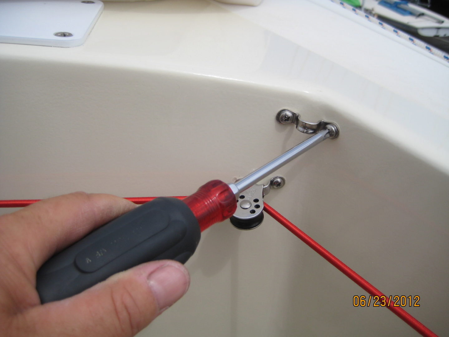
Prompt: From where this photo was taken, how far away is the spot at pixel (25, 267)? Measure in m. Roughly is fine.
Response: Roughly 0.23 meters.

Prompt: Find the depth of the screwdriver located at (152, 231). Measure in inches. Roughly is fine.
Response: I'd say 9 inches.

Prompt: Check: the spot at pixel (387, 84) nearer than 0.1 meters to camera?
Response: No.

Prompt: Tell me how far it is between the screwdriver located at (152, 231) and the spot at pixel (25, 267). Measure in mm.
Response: 70 millimeters or so.

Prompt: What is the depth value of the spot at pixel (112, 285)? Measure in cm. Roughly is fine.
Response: 23 centimeters.

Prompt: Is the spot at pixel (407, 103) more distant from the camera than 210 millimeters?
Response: Yes.

